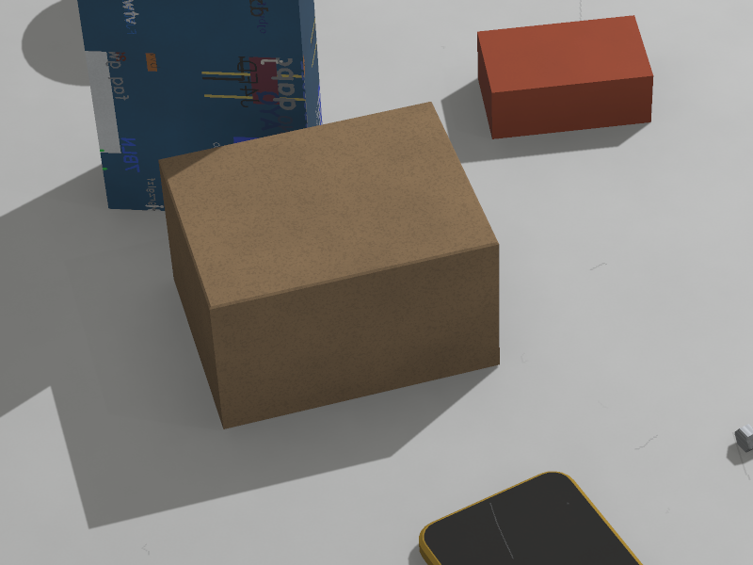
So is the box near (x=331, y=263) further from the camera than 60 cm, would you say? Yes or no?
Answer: Yes.
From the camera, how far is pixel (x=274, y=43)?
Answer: About 103.5 cm.
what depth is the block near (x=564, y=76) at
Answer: About 112.2 cm.
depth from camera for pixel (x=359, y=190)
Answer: About 101.0 cm.
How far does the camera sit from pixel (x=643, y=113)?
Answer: About 113.5 cm.
